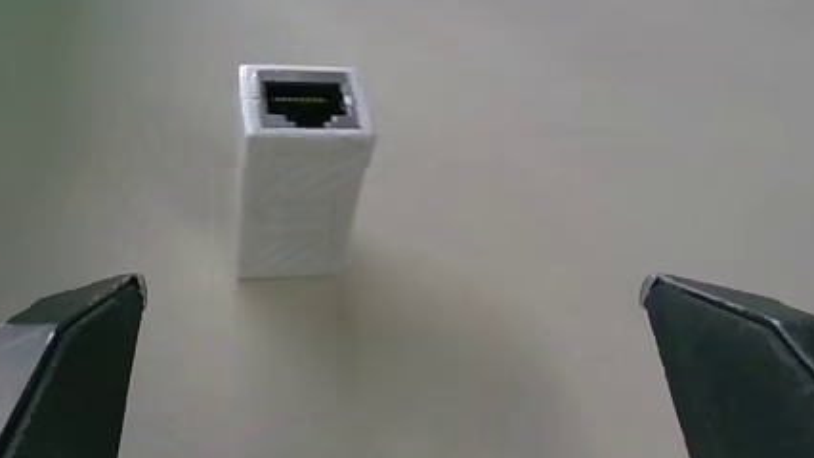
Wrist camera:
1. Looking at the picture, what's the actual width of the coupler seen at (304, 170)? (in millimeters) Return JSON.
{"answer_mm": 20}
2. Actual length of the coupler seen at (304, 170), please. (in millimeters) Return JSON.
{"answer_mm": 36}
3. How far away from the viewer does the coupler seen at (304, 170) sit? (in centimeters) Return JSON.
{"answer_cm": 11.9}
